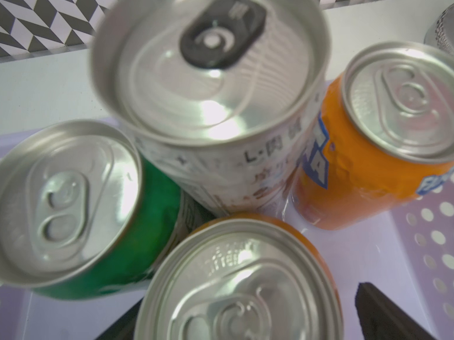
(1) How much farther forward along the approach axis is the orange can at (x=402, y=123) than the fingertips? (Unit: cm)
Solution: 1.4 cm
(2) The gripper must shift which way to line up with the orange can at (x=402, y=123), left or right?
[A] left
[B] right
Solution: [B] right
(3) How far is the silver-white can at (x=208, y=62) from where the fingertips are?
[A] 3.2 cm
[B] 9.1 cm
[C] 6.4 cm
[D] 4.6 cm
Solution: [B] 9.1 cm
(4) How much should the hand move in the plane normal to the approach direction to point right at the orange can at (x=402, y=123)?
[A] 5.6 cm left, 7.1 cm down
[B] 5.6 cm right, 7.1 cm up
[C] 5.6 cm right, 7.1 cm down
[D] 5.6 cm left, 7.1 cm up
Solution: [B] 5.6 cm right, 7.1 cm up
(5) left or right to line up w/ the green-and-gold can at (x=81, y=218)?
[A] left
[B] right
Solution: [A] left
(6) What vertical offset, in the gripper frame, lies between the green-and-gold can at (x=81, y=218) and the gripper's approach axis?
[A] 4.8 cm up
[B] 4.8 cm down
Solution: [A] 4.8 cm up
